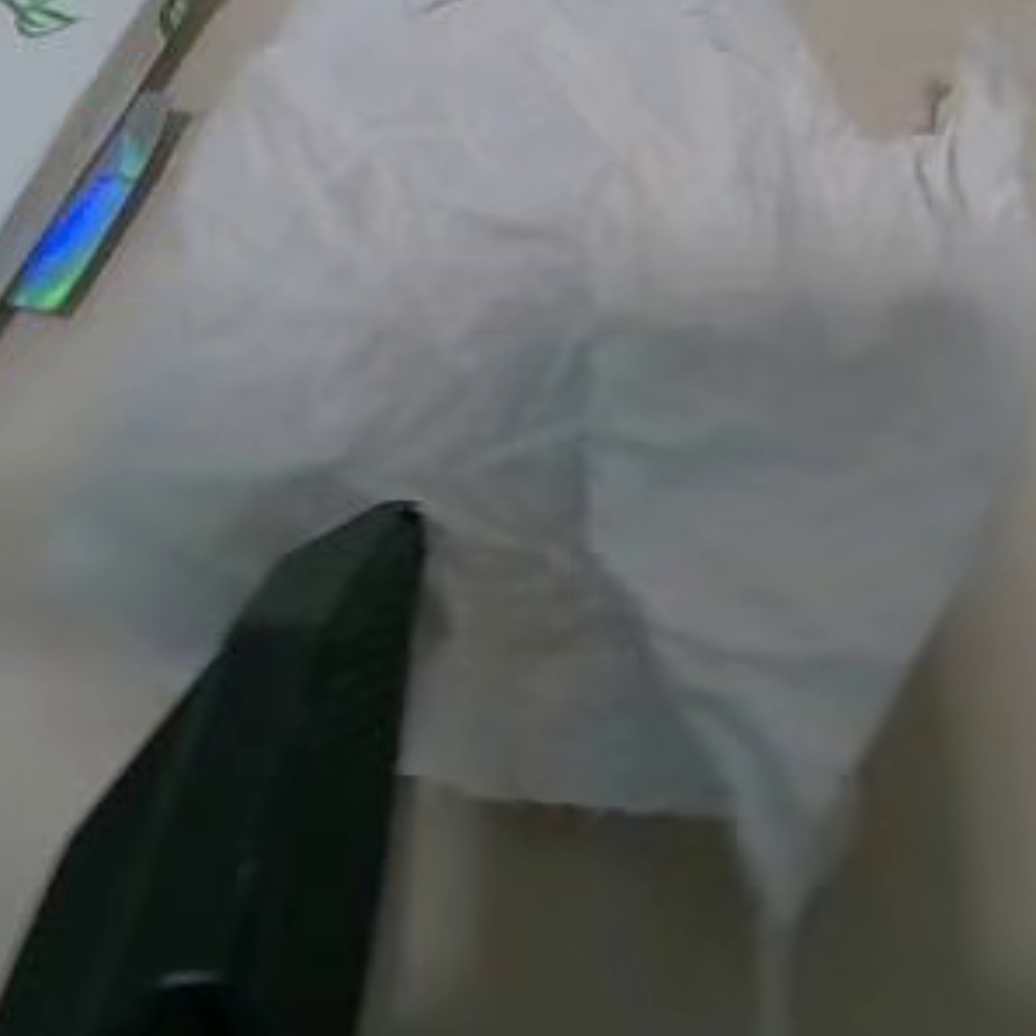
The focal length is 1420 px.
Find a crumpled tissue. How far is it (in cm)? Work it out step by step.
Pixel: (596, 425)
Opposite edges: (186, 174), (973, 551)
Apparent size = √((973 − 186)² + (551 − 174)²) = 873 px
Real size ≈ 6.9 cm
Depth = focal length × real size / apparent size = 1420 × 6.9 / 873 = 11.2 cm
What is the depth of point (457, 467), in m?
0.107
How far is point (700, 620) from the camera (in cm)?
10.0
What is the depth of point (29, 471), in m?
0.111
